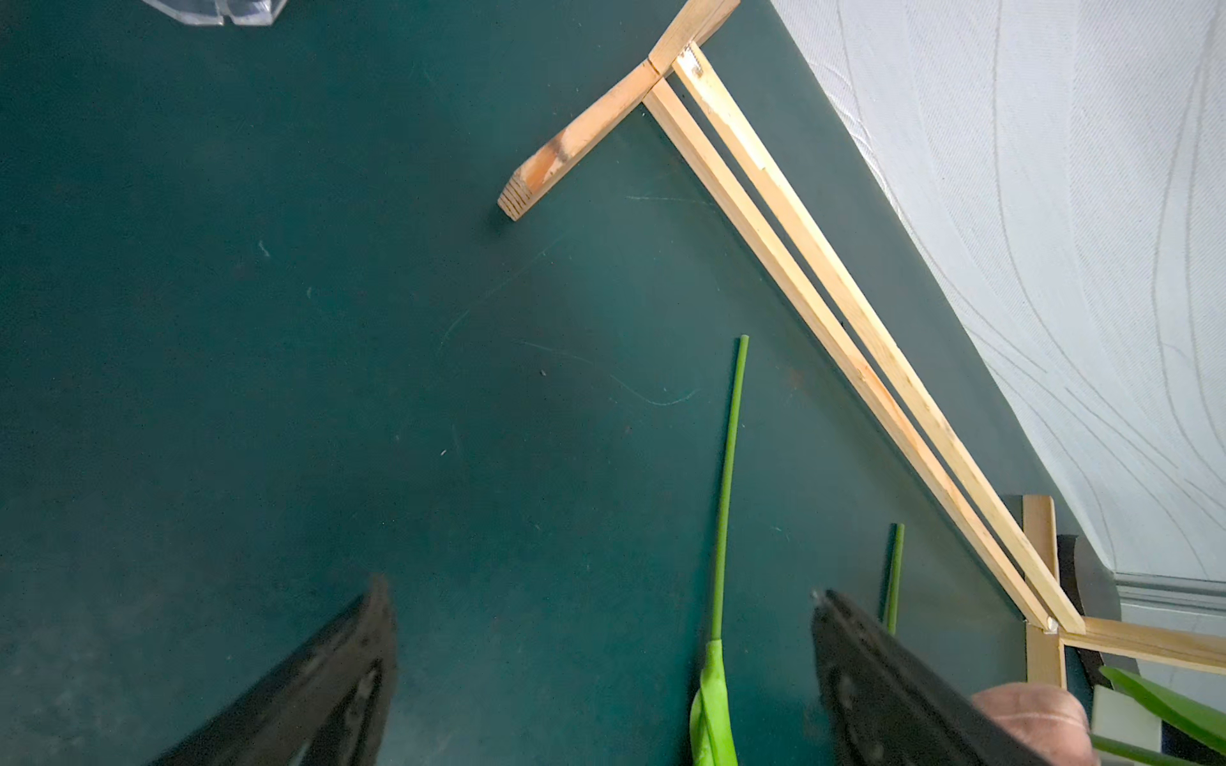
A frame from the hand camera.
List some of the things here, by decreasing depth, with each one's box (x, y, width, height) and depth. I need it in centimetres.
1. wooden frame: [499, 0, 727, 685], 36.2 cm
2. green leaf: [690, 640, 47, 126], 18.2 cm

